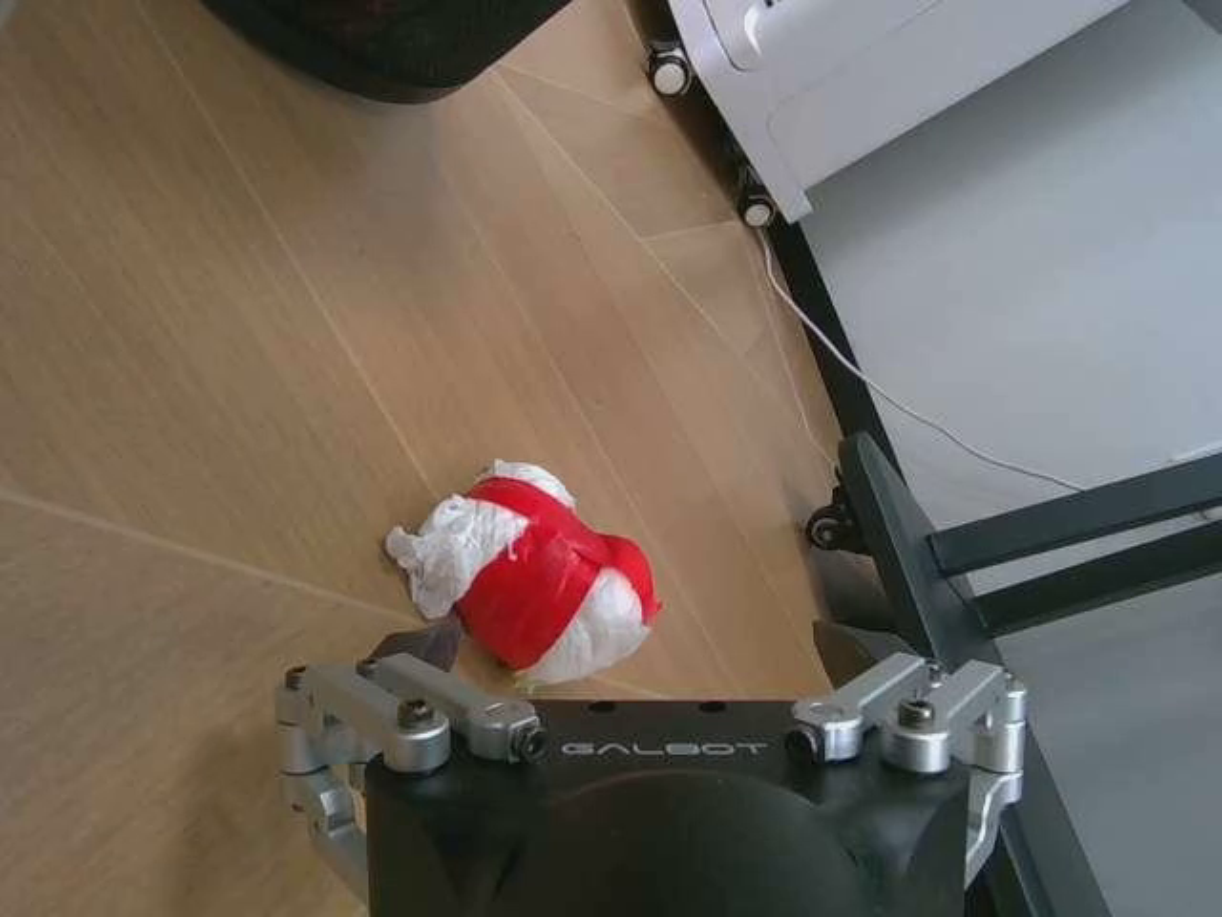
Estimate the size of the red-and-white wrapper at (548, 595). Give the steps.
Real size: about 7.7 cm
Edges: (439, 505), (624, 658)
Apparent size = sqrt((624 - 439)^2 + (658 - 505)^2) = 240 px
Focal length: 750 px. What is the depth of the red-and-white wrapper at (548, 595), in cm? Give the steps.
Distance from the camera = focal length * real size / apparent size = 750 * 7.7 / 240 = 24.1 cm
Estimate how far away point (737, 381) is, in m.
0.723
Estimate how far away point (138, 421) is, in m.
0.184
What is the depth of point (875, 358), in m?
1.179
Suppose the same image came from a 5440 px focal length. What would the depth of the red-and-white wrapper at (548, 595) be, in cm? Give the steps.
Distance from the camera = focal length * real size / apparent size = 5440 * 7.7 / 240 = 174.5 cm
